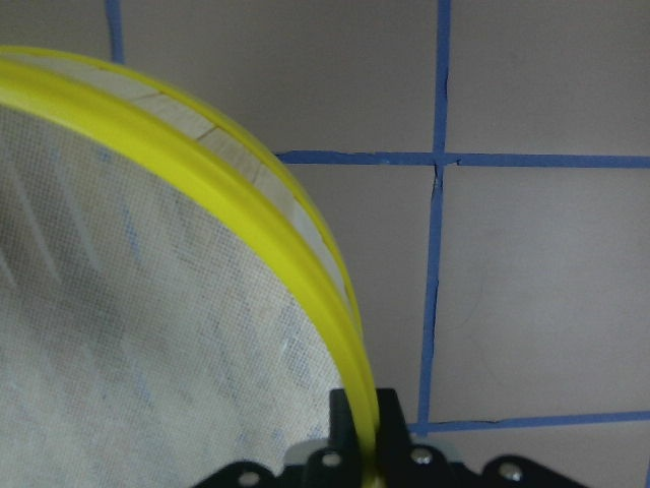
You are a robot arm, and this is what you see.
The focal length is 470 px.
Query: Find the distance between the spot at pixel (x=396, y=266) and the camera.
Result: approx. 385 millimeters
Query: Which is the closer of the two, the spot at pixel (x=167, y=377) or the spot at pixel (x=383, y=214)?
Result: the spot at pixel (x=167, y=377)
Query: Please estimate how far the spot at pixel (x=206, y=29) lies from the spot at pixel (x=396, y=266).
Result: approx. 229 millimeters
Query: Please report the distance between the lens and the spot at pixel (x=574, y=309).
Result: approx. 411 millimeters
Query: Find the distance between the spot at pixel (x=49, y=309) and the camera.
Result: approx. 165 millimeters
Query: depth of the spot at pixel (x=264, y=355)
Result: approx. 165 millimeters
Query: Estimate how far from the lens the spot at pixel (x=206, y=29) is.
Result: approx. 333 millimeters
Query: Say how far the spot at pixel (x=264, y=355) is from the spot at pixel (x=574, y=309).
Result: approx. 342 millimeters
